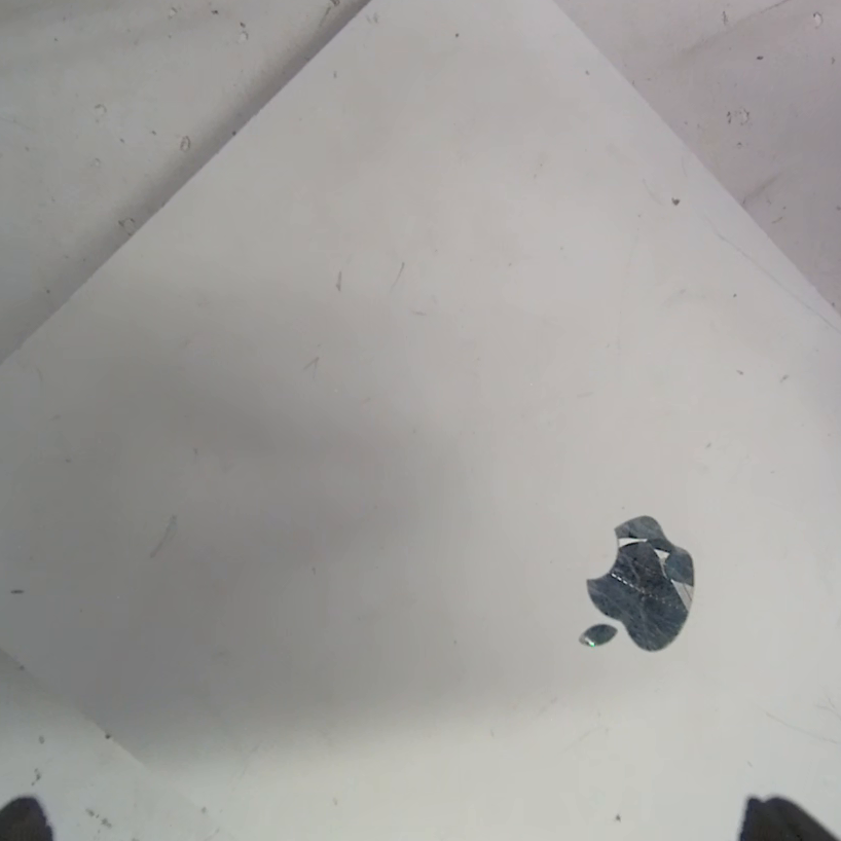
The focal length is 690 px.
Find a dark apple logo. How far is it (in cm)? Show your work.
Pixel: (641, 594)
Endpoints: (614, 618), (678, 547)
Apparent size = sqrt((678 - 614)^2 + (618 - 547)^2) = 96 px
True size: about 2.6 cm
Depth = focal length * true size / apparent size = 690 * 2.6 / 96 = 18.7 cm
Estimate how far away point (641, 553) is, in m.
0.19
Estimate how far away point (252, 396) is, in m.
0.16
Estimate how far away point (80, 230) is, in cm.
16.7
